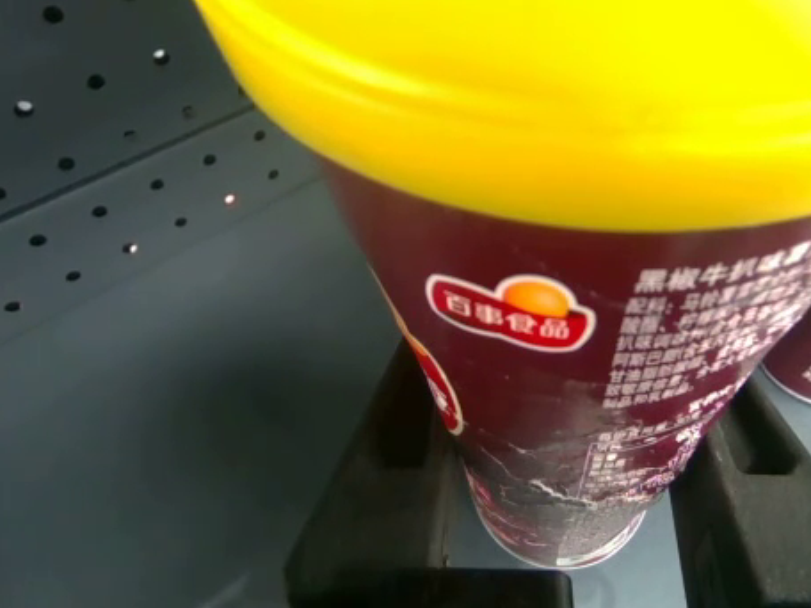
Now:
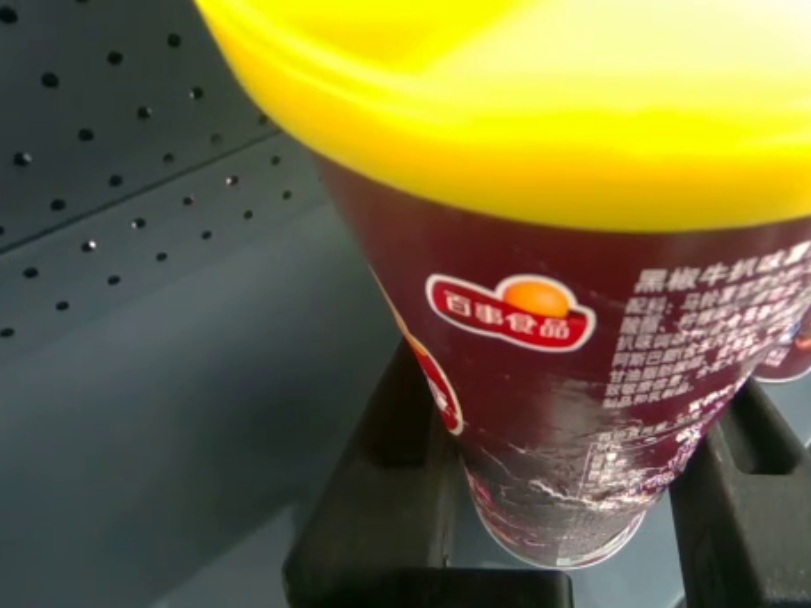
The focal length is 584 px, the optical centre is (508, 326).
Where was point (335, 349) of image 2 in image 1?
[332, 355]
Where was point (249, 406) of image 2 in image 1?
[236, 422]
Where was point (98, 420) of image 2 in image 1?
[63, 439]
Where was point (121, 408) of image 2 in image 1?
[90, 424]
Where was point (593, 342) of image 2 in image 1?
on the gripper
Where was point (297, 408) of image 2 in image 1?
[291, 424]
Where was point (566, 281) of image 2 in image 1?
on the gripper
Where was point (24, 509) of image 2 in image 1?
out of view
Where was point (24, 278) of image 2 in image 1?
out of view
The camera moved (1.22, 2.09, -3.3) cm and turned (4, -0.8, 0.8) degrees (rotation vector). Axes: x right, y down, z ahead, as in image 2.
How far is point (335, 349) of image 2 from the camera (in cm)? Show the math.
Match in image 1: (332, 355)
Lens distortion: small
With the camera's turn undone = (332, 355) rotated by (-4, 0.8, -0.8) degrees = (341, 398)
Parallax in y = 398 - 349 = 49 px
Pixels from centre = 398 - 326 = 72 px
Depth = (focal length × move down - pixels from centre × move ahead) / parallax = (584 × 2.09 - 72 × (-3.3)) / 49 = (1220.56 - (-237.6)) / 49 = 1458.16 / 49 = 29.8 cm
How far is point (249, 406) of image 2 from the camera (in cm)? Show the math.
Match in image 1: (236, 422)
Lens distortion: small
With the camera's turn undone = (236, 422) rotated by (-4, 0.8, -0.8) degrees = (244, 467)
Parallax in y = 467 - 406 = 61 px
Pixels from centre = 467 - 326 = 141 px
Depth = (focal length × move down - pixels from centre × move ahead) / parallax = (584 × 2.09 - 141 × (-3.3)) / 61 = (1220.56 - (-465.3)) / 61 = 1685.86 / 61 = 27.6 cm
